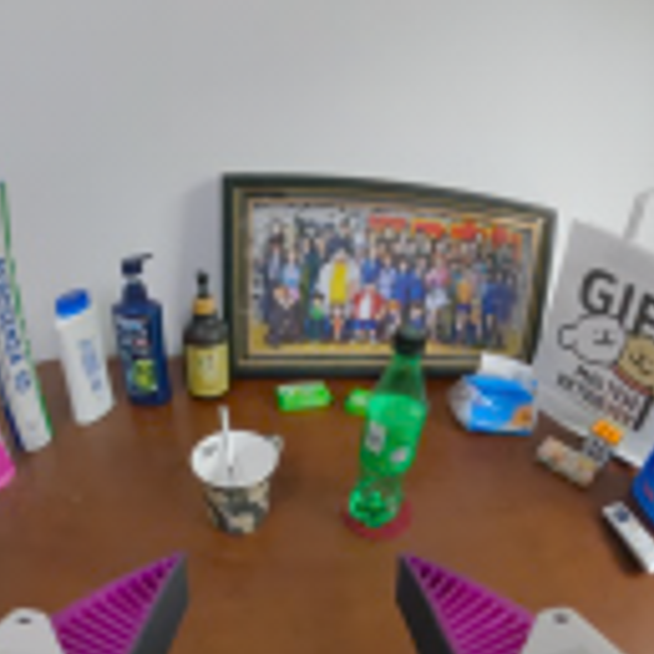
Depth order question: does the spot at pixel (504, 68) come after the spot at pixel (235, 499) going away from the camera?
yes
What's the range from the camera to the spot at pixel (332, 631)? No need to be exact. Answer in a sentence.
From where the picture was taken, the spot at pixel (332, 631) is about 36 centimetres away.
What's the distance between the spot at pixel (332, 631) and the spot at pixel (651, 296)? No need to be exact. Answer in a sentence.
Between the spot at pixel (332, 631) and the spot at pixel (651, 296), the distance is 66 centimetres.
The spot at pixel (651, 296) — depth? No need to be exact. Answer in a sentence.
The scene depth at the spot at pixel (651, 296) is 56 centimetres.
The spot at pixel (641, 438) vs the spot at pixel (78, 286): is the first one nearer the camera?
yes
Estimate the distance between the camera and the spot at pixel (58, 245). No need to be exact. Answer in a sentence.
Relative to the camera, the spot at pixel (58, 245) sits at a depth of 71 centimetres.
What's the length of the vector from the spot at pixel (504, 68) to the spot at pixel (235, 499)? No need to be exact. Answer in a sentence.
The segment joining the spot at pixel (504, 68) and the spot at pixel (235, 499) has a length of 87 centimetres.
